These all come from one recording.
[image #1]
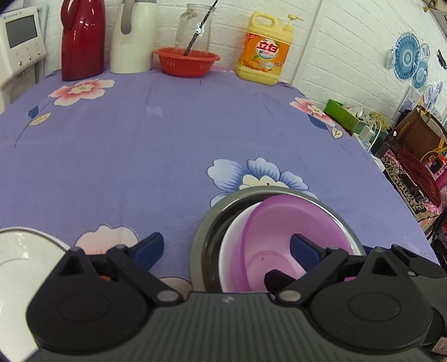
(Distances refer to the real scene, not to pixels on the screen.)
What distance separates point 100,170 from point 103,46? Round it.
47 cm.
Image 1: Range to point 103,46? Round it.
41 cm.
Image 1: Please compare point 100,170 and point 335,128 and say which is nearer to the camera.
Point 100,170.
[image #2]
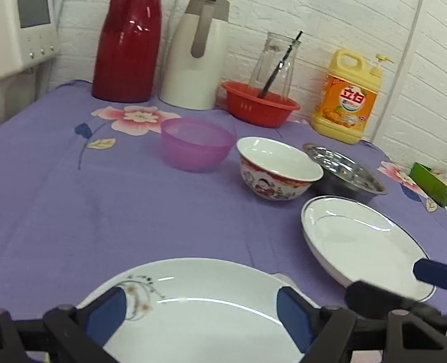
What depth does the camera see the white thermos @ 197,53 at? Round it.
59 cm.
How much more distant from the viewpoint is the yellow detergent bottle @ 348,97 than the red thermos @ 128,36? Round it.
16 cm.
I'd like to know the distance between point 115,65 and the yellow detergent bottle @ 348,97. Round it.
56 cm.
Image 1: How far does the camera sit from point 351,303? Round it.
5 cm.
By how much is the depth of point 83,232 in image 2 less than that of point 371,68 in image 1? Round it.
48 cm.
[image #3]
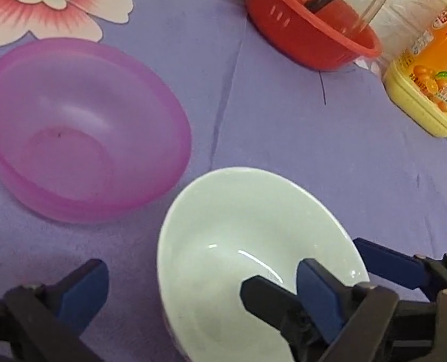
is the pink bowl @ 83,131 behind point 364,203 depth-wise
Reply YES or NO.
NO.
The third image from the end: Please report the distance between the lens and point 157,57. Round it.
51 cm.
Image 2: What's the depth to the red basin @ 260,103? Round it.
65 cm.
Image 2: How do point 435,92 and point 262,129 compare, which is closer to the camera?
Point 262,129.
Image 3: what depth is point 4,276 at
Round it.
15 cm.
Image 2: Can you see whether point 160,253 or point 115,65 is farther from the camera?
Point 115,65.
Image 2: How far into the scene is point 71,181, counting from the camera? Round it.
32 cm.
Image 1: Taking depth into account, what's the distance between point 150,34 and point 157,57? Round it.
10 cm.
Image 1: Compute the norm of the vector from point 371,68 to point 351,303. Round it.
114 cm.
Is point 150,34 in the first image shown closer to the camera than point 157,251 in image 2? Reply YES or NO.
NO.
